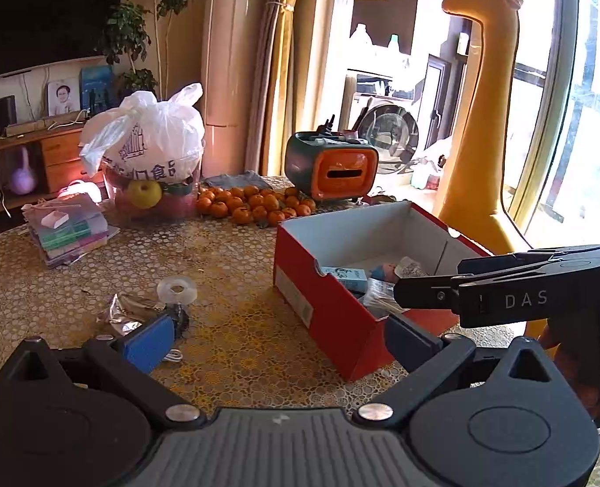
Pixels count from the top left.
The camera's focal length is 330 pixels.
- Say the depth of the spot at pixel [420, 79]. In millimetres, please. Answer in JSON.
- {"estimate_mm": 2094}
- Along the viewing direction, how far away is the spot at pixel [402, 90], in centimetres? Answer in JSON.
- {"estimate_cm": 199}
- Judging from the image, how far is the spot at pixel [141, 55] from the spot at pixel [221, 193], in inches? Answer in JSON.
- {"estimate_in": 51}
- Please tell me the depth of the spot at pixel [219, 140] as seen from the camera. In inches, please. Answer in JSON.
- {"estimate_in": 68}
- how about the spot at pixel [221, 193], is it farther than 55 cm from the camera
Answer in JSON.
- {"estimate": true}
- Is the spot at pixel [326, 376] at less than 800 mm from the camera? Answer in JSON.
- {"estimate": true}
